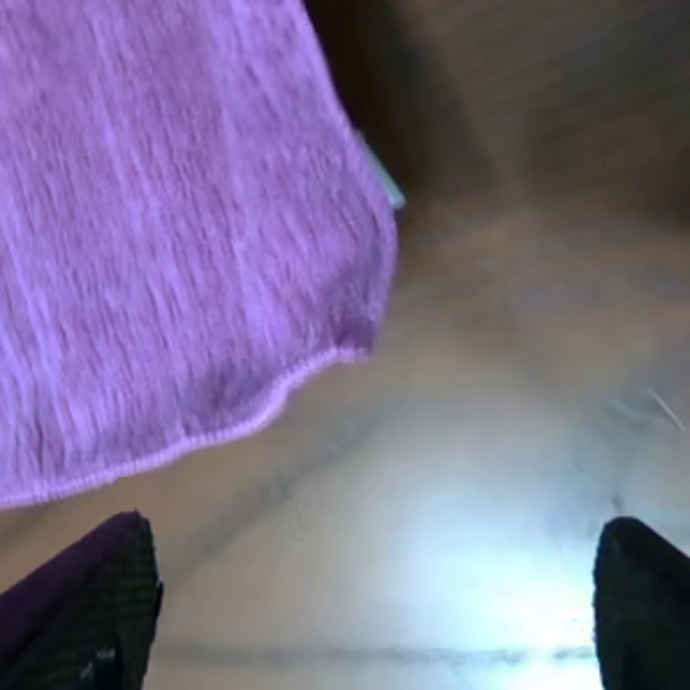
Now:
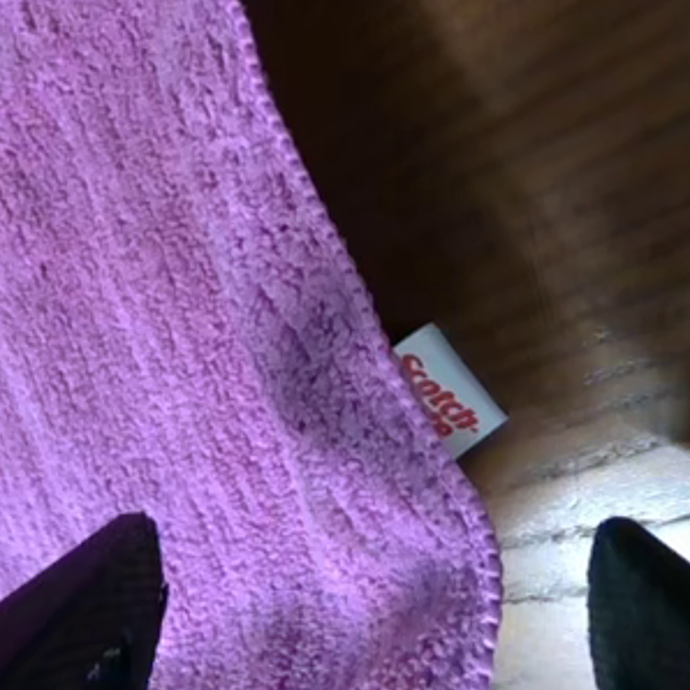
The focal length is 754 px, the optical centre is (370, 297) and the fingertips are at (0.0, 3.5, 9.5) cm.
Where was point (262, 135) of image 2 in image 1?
out of view
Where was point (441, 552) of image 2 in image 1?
[356, 248]
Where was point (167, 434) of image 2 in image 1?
[135, 230]
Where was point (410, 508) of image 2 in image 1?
[338, 217]
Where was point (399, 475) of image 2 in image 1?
[334, 194]
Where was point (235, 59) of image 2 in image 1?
out of view
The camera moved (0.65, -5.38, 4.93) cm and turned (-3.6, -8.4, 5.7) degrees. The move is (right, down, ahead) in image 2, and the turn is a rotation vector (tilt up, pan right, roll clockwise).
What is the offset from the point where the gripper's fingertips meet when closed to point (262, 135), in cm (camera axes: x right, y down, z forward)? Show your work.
In image 1: out of view, so can't triangulate
Depth by eye ≈ 10.2 cm
Right of the camera = (x − centre x) × depth / focal length = (262 − 370) × 10.2 / 754 = -1.5 cm
Down from the camera = (y − centre y) × depth / focal length = (135 − 297) × 10.2 / 754 = -2.2 cm
From the fingertips = (right, down, depth) − fingertips = (-1.5, -2.2, 10.2) − (0.0, 3.5, 9.5) = (-1.5, -5.7, 0.7) cm
Between the fingers? no
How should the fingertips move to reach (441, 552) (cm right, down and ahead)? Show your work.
In image 1: (356, 248)
Lens distortion: small
Corrected for the turn = (356, 248) rotated by (3.6, 8.4, -5.7) degrees = (460, 196)
Parallax in y = 196 − 552 = -356 px
Pixels from centre = 196 − 297 = -101 px
Depth = (focal length × move down − pixels from centre × move ahead) / parallax = (754 × (-5.38) − (-101) × 4.93) / (-356) = (-4056.52 − (-497.93)) / (-356) = -3558.59 / (-356) = 10.0 cm
Right of the camera = (x − centre x) × depth / focal length = (441 − 370) × 10.0 / 754 = 0.9 cm
Down from the camera = (y − centre y) × depth / focal length = (552 − 297) × 10.0 / 754 = 3.4 cm
From the fingertips = (right, down, depth) − fingertips = (0.9, 3.4, 10.0) − (0.0, 3.5, 9.5) = (0.9, -0.1, 0.5) cm
Between the fingers? maybe
